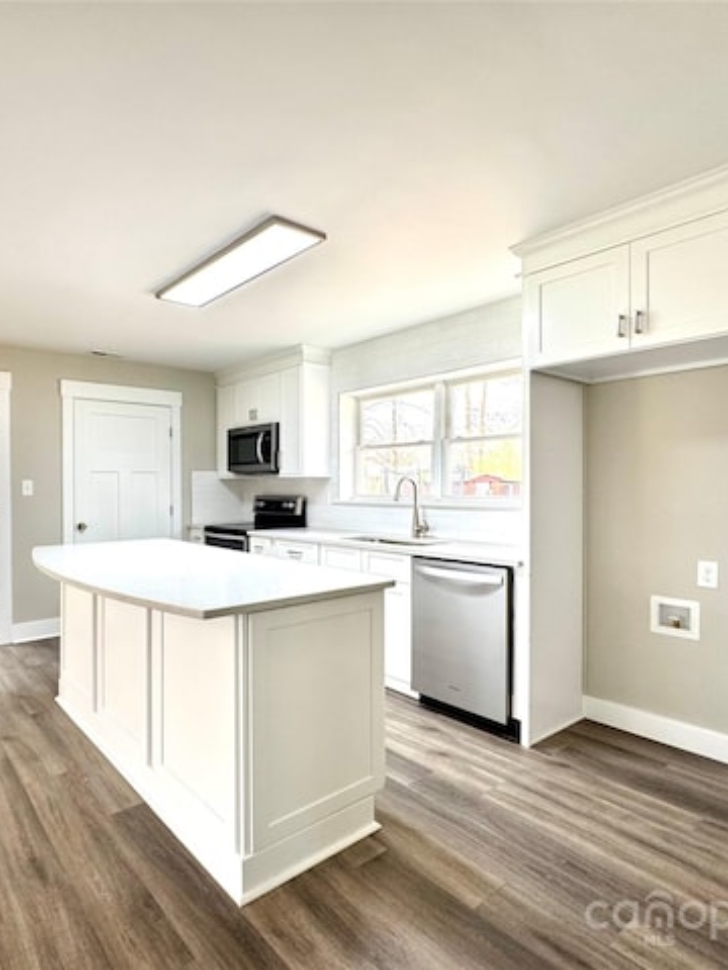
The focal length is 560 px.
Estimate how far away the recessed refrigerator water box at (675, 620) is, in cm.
265.4
